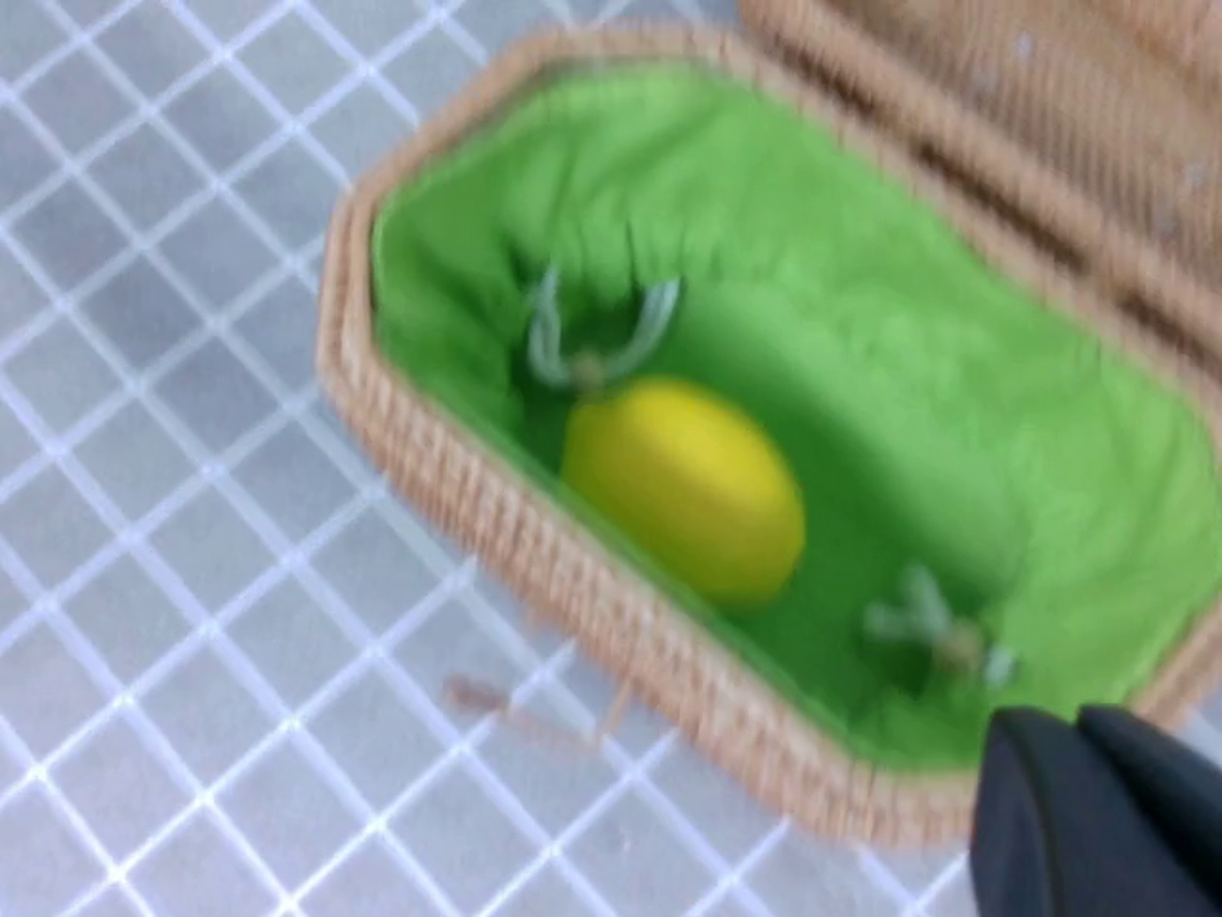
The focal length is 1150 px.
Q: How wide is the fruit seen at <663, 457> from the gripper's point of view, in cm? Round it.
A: Best guess: 6 cm.
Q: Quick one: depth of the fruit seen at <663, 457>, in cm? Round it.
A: It's roughly 41 cm from the lens.
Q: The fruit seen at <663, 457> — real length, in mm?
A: Looks like 95 mm.
